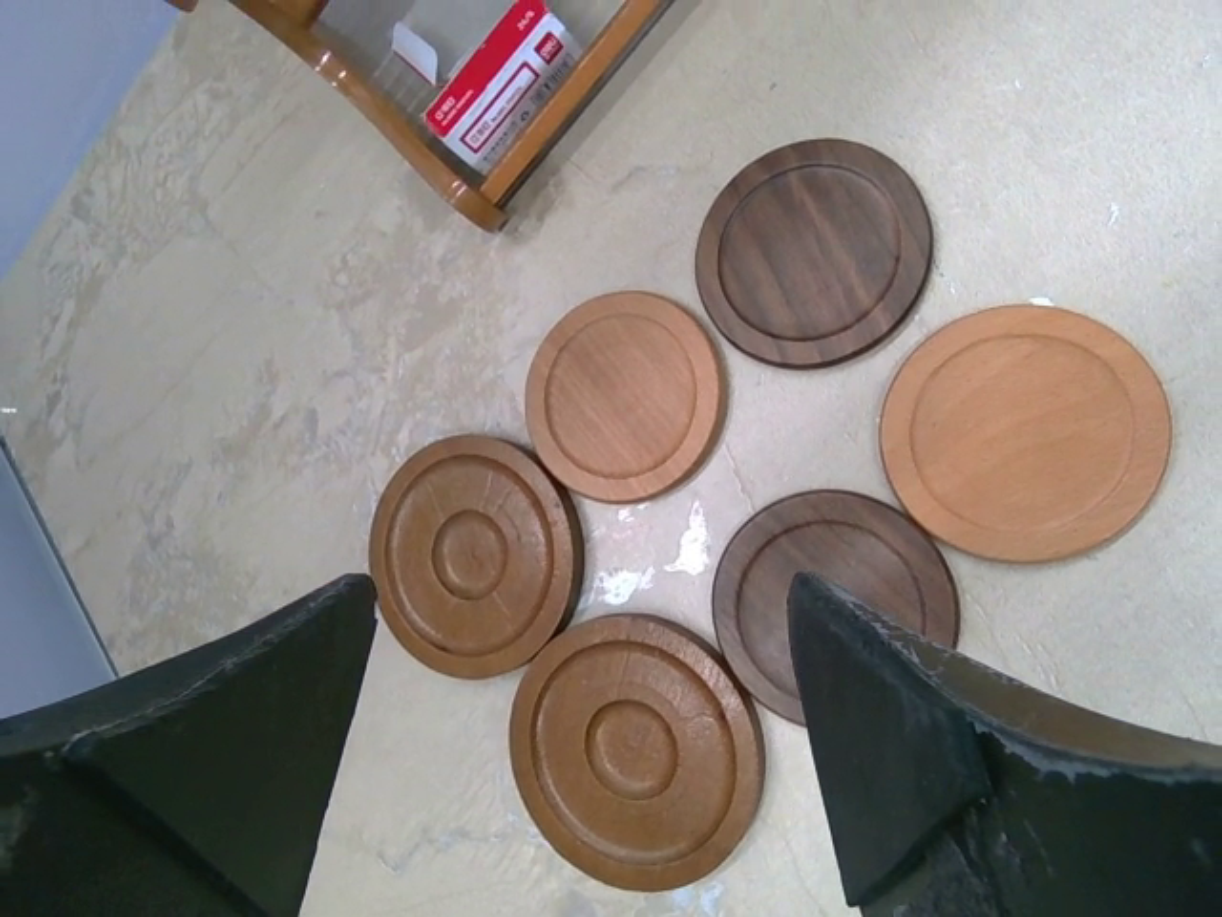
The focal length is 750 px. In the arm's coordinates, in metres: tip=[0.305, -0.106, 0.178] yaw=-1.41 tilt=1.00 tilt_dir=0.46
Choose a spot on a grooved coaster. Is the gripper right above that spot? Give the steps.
Grooved coaster: pixel (634, 734)
Spot straight below the gripper: (762, 567)
Error right in the picture ~ -0.055 m
Error up in the picture ~ -0.068 m
Picture right, in the arm's axes = (cos(yaw), sin(yaw)) = (cos(-1.41), sin(-1.41)) = (0.160, -0.987)
Picture up, in the arm's axes = (-sin(yaw), cos(yaw)) = (0.987, 0.160)
Move = error right * picture right + error up * picture up = -0.055 * (0.160, -0.987) + (-0.068) * (0.987, 0.160) = (-0.076, 0.043) m
Target = tip + move = (0.305, -0.106) + (-0.076, 0.043) = (0.229, -0.063) m
Length of the move = sqrt((-0.076)**2 + 0.043**2) = 0.087 m
Lined up (within 0.02 m)? 0.087 >= 0.02, so no
